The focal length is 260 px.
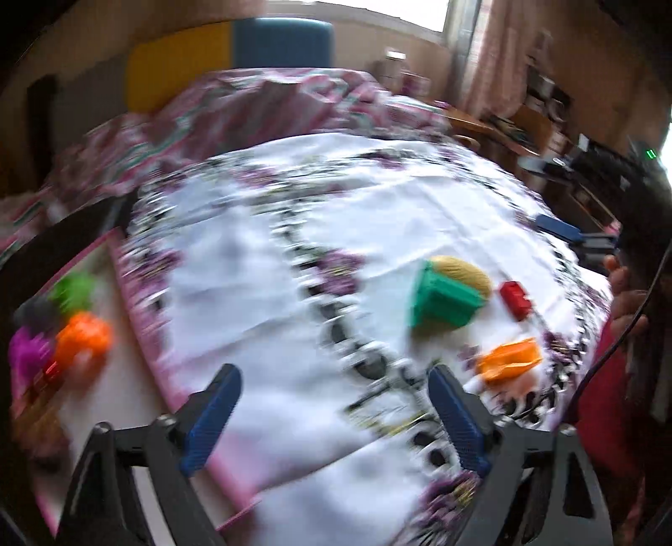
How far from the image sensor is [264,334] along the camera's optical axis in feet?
0.657

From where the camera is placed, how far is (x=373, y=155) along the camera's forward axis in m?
0.416

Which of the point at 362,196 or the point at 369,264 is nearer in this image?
the point at 369,264

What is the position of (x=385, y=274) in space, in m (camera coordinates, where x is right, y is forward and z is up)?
(0.052, 0.256, 0.020)

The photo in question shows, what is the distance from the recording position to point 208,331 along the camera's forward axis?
7.60 inches

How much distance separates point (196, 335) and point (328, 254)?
0.491 ft

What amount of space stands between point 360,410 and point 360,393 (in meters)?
0.014

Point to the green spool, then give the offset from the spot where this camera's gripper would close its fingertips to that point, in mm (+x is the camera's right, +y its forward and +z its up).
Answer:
(446,299), offset (96, 74, 30)

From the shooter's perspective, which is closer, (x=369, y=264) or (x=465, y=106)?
(x=369, y=264)

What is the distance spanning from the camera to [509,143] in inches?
44.52

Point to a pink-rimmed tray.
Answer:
[147, 349]

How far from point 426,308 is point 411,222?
0.488ft

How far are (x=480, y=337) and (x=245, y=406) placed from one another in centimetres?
21.4

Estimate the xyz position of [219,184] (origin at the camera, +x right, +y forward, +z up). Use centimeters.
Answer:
(-16.5, 32.2, 15.8)

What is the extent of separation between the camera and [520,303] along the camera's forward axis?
233mm

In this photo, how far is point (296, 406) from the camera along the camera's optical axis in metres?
0.168

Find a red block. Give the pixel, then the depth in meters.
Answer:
[515,299], 0.236 meters

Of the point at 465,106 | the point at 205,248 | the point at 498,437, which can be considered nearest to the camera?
the point at 498,437

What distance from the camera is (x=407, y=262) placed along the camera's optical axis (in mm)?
270

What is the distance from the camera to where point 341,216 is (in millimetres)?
308
